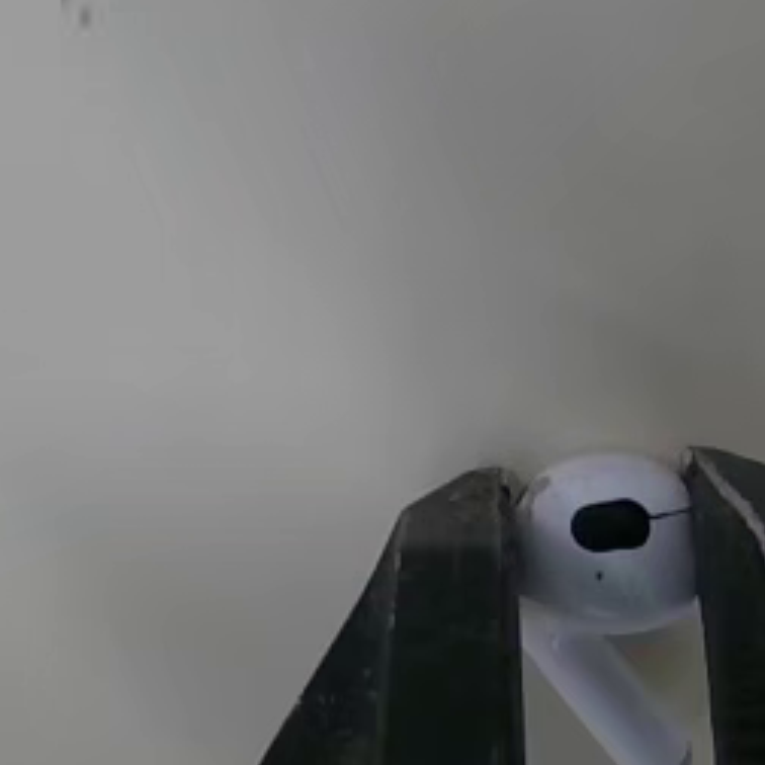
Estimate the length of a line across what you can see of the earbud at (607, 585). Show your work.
True size ≈ 2.8 cm
Edge pixels: (603, 457), (613, 760)
Size in pixels = √((613 - 603)² + (760 - 457)²) = 303 px
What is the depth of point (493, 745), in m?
0.066
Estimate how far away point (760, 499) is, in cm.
8.4
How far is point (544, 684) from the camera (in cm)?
10.2
